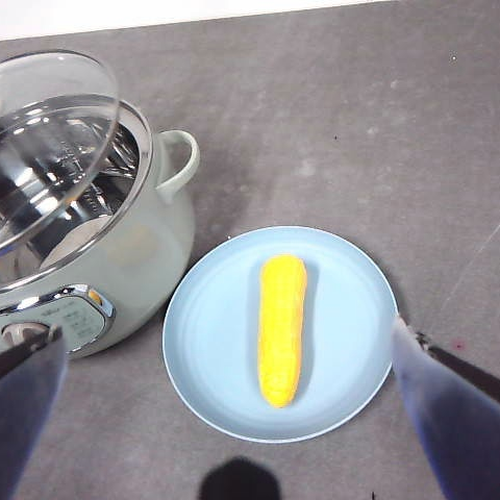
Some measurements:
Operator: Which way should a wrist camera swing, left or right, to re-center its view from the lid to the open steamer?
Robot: Right
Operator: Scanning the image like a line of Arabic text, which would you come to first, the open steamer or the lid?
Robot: The open steamer
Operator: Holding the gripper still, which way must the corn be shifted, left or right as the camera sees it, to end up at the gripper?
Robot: Left
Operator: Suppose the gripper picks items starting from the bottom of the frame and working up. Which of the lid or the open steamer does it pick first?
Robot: The open steamer
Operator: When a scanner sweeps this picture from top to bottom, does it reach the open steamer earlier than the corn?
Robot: Yes
